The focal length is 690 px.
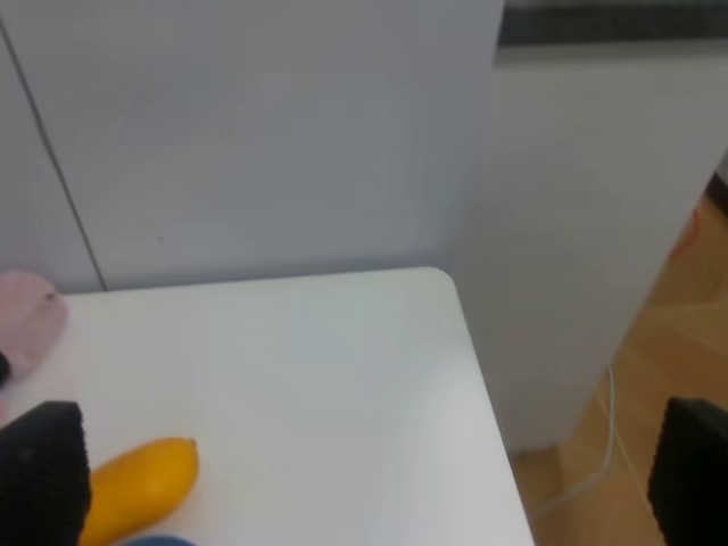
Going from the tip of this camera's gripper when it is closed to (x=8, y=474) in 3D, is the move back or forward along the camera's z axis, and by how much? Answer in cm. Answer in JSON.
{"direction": "back", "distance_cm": 2.7}

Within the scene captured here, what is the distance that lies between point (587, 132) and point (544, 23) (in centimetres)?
16.0

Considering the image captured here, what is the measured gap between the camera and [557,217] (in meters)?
0.863

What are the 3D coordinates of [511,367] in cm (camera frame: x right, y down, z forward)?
(24.0, 15.6, 115.1)

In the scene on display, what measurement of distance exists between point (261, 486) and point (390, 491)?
0.116 meters

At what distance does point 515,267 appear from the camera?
0.930 m

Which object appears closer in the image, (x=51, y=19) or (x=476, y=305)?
(x=51, y=19)

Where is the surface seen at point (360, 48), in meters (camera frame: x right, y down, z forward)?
(-0.006, -0.191, 0.589)

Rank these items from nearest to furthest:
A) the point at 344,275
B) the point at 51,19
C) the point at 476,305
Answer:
the point at 51,19, the point at 344,275, the point at 476,305

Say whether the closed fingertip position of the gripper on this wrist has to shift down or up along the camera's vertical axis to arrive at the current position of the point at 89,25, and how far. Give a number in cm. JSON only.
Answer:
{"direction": "up", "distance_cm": 22.1}

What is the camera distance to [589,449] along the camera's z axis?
154.1cm

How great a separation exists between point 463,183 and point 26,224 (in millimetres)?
441

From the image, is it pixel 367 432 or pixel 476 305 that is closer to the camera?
pixel 367 432

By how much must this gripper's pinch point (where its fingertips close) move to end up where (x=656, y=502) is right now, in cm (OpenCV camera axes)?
(4.8, 1.0, 0.1)

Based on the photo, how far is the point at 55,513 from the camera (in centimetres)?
10.5

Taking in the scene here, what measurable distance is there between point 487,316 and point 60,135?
0.625 m

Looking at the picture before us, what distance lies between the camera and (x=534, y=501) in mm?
1452

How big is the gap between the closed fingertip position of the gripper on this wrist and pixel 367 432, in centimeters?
55.7

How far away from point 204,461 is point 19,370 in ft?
0.677

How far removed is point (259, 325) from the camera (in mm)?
745

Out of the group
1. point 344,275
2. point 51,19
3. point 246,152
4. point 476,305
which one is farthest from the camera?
point 476,305

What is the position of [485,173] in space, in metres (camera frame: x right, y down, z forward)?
(0.133, -0.113, 0.781)

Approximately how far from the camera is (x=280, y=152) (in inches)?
26.09

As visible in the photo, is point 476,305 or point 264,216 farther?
point 476,305

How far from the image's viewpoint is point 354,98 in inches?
24.67

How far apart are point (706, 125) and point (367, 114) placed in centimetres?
40.6

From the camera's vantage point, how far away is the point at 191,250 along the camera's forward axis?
2.460 ft
